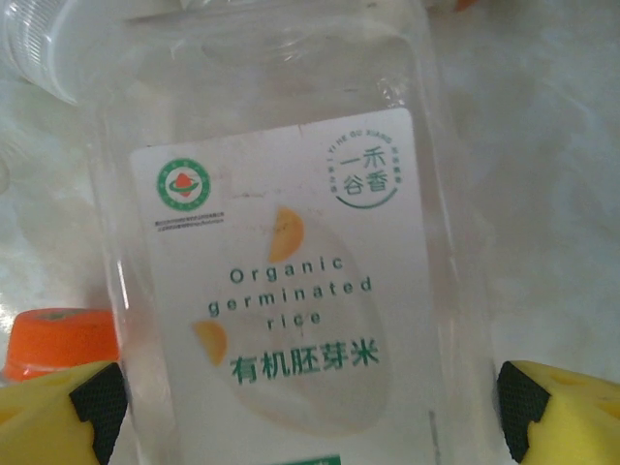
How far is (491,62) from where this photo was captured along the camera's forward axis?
0.130 metres

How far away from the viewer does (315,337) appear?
0.085 metres

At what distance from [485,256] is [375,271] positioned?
70mm

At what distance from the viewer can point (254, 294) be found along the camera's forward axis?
0.276ft

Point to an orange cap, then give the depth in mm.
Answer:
(60,334), 109 mm

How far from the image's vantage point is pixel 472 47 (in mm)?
129

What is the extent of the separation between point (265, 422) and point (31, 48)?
104mm

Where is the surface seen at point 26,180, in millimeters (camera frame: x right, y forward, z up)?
(-102, 135, 20)

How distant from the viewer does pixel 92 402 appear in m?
0.081

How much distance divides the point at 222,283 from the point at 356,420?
1.71 inches

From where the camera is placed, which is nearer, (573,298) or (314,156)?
(314,156)

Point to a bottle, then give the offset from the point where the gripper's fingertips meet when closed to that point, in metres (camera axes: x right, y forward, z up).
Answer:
(281, 194), offset (-0.007, -0.011, 0.044)

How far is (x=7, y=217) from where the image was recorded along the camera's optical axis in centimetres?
13.6

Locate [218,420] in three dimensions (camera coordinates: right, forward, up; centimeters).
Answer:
(-2.1, 8.6, -4.2)

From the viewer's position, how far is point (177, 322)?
0.084 m

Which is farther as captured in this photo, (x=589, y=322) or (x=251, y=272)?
(x=589, y=322)

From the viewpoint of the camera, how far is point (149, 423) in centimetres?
8.7

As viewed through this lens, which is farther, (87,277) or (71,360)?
(87,277)

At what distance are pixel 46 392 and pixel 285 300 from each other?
0.164 feet
